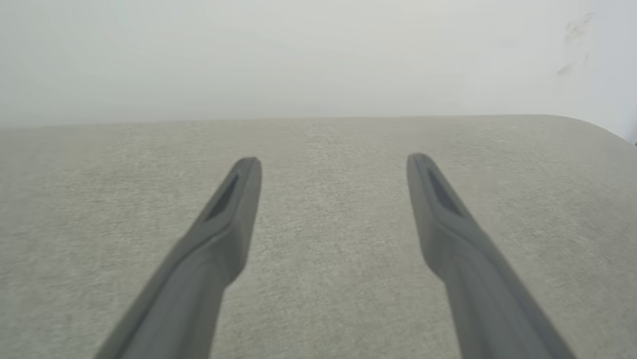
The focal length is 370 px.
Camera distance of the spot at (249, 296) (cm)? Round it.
21 cm
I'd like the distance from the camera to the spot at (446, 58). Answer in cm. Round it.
60 cm
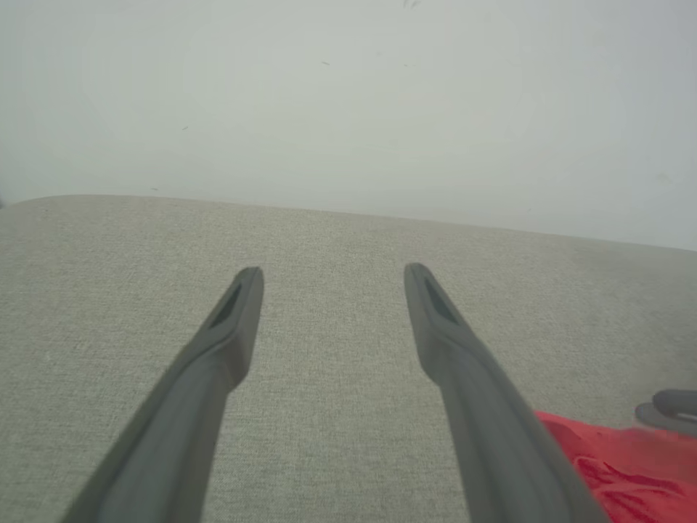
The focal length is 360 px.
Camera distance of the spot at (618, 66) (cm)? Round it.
52 cm
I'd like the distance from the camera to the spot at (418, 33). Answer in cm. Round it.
49 cm
